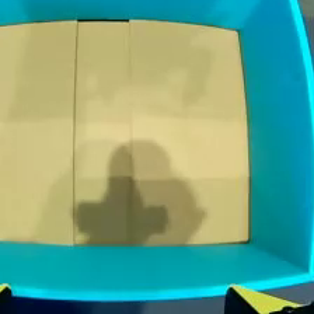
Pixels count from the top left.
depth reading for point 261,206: 325 mm.
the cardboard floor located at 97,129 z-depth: 338 mm.
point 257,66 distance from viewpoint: 325 mm.
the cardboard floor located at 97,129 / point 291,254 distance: 248 mm.
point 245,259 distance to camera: 273 mm.
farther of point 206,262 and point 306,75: Point 206,262.
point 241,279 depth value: 217 mm.
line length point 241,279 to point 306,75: 181 mm.
